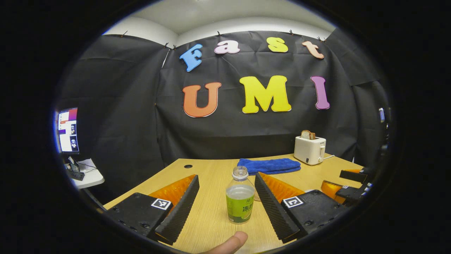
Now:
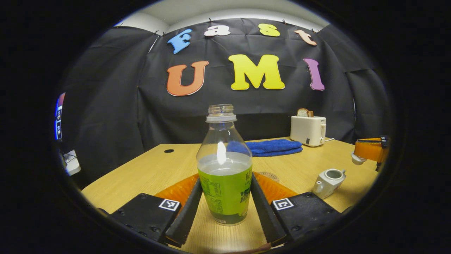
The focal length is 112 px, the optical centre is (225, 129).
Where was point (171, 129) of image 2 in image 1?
[188, 146]
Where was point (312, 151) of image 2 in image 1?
[310, 169]
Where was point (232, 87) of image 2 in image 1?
[243, 110]
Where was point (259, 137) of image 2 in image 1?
[266, 154]
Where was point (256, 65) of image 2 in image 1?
[265, 87]
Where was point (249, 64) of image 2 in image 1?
[259, 86]
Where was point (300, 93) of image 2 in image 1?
[305, 114]
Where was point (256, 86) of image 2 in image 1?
[265, 109]
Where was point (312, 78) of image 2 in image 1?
[318, 98]
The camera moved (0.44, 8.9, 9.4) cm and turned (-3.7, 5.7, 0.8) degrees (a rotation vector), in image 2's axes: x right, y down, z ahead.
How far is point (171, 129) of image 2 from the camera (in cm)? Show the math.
In image 1: (188, 146)
Lens distortion: too large to triangulate
Depth by eye ≈ 64.8 cm
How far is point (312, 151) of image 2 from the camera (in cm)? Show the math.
In image 1: (310, 169)
Lens distortion: too large to triangulate
Depth by eye ≈ 38.3 cm
